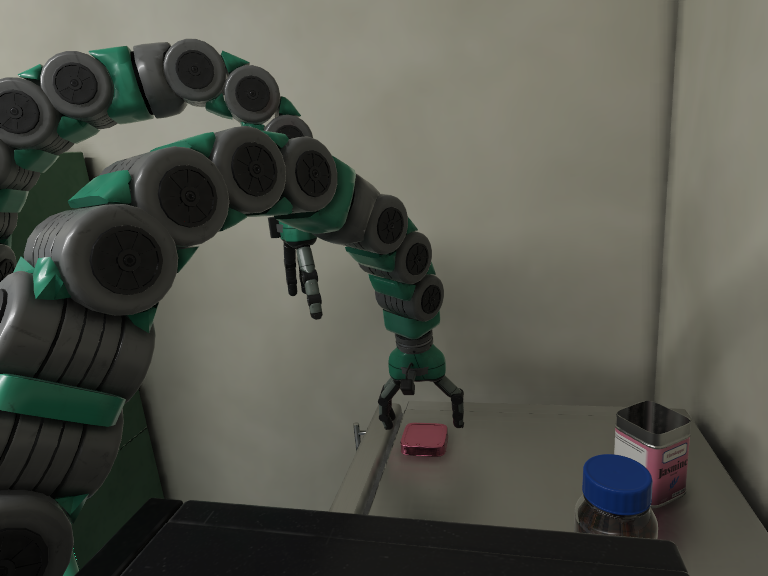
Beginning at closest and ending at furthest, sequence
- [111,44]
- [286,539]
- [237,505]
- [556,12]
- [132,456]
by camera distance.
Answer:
1. [286,539]
2. [237,505]
3. [556,12]
4. [111,44]
5. [132,456]

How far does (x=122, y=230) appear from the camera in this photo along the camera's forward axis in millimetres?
395

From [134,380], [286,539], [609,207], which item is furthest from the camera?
[609,207]

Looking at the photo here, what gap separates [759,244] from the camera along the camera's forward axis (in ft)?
2.261

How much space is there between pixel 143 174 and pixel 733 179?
2.626 feet

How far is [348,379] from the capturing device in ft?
4.509

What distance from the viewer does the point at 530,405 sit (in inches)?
38.84

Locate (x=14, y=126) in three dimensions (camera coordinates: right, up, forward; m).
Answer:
(-0.443, 0.193, 0.612)

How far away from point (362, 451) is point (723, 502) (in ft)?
1.763

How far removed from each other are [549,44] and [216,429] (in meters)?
1.332

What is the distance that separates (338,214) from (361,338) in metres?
0.775

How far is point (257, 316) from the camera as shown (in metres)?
1.381

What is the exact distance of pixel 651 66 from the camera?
1.022 metres

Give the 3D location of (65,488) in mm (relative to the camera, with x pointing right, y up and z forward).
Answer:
(-244, -154, 391)

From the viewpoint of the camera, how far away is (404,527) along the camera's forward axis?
1.066ft

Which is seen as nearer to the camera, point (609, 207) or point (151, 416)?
point (609, 207)

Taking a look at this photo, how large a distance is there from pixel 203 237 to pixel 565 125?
2.916 feet

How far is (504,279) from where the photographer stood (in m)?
1.206

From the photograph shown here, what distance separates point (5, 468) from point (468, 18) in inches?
42.75

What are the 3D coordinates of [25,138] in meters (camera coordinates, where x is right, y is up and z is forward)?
(-0.434, 0.181, 0.618)

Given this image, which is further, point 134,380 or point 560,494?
point 560,494

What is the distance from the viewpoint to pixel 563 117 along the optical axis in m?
1.082

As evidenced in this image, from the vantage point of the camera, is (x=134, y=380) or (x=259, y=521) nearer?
(x=259, y=521)
